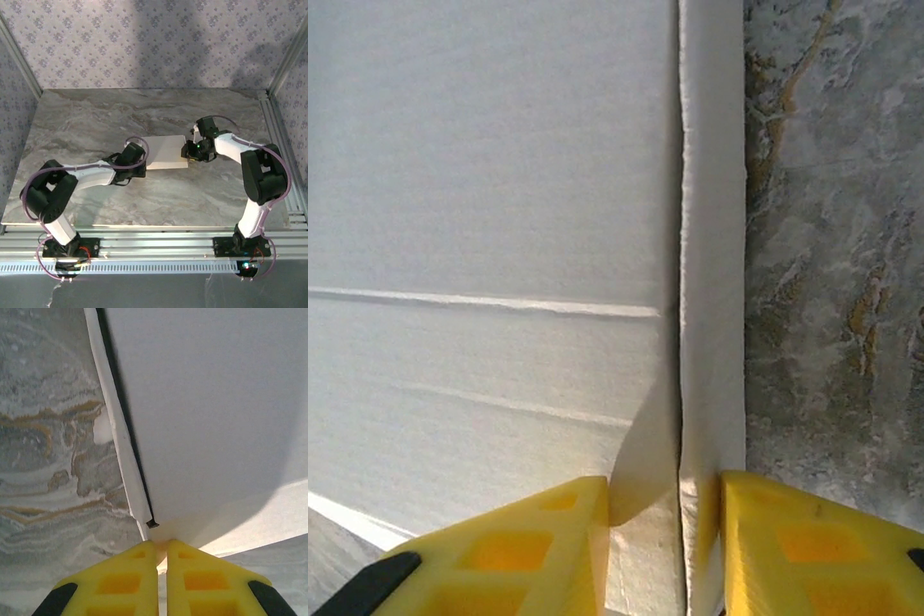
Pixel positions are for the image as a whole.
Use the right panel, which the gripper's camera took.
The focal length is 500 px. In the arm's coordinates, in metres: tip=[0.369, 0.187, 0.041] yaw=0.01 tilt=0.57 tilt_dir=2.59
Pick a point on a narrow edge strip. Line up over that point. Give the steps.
Narrow edge strip: at (712, 257)
Spot straight below the gripper: (679, 484)
Offset right in the picture ≈ 0.003 m
Offset up in the picture ≈ 0.044 m
Picture right, in the arm's axes = (cos(yaw), sin(yaw)) = (cos(0.01), sin(0.01)) = (1.000, 0.010)
Picture up, in the arm's axes = (-sin(yaw), cos(yaw)) = (-0.010, 1.000)
Move = offset right · picture right + offset up · picture up = 0.003 · (1.000, 0.010) + 0.044 · (-0.010, 1.000) = (0.003, 0.044) m
New position = tip + move = (0.369, 0.187) + (0.003, 0.044) = (0.372, 0.231) m
Distance to move = √(0.003² + 0.044²) = 0.044 m
Lined up before moving (within 0.02 m)? 0.044 ≥ 0.02, so no
